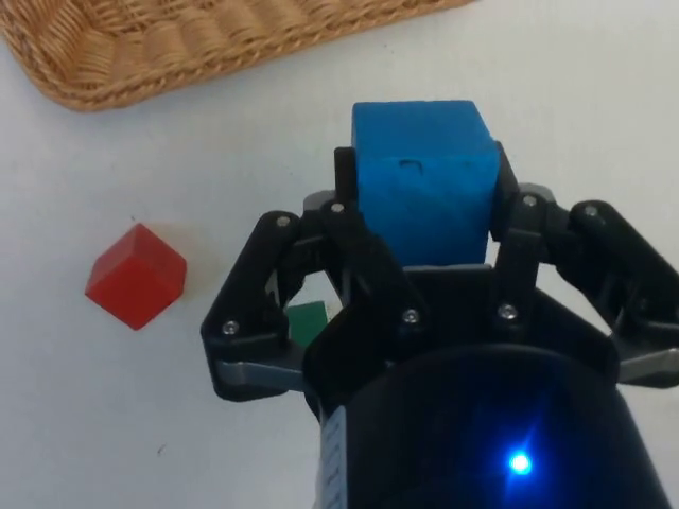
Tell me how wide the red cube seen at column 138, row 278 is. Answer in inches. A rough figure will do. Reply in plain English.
The width of the red cube seen at column 138, row 278 is 3 in.
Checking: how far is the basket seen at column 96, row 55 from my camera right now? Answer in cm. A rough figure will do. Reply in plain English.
From the viewpoint of this photo, the basket seen at column 96, row 55 is 39 cm away.
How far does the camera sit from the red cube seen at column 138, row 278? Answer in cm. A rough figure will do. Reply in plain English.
The z-distance from the camera to the red cube seen at column 138, row 278 is 46 cm.
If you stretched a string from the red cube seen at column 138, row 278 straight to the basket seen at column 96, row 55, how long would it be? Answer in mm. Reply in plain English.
Between the red cube seen at column 138, row 278 and the basket seen at column 96, row 55, the distance is 153 mm.
